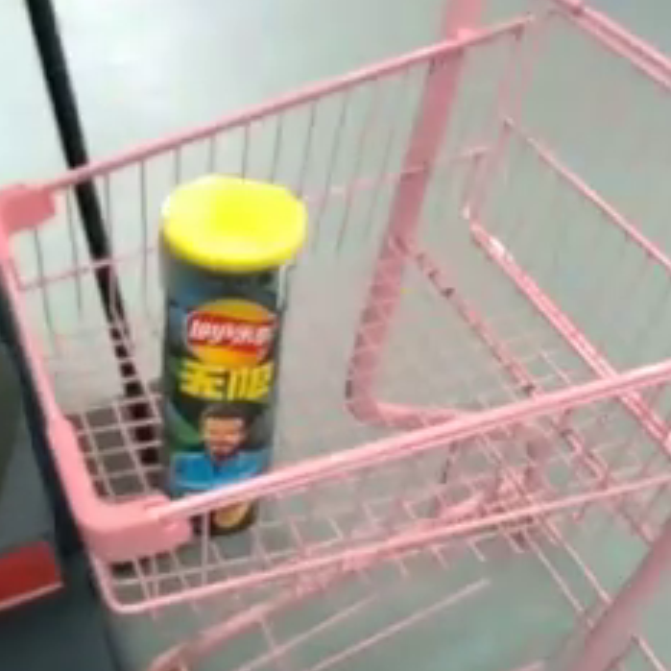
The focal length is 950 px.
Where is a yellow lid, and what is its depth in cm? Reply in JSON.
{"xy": [234, 223], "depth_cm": 44.8}
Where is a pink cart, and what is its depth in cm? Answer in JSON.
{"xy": [586, 237], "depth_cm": 188.2}
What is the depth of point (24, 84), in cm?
200.3
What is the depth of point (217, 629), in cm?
115.8
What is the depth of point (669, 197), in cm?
200.6
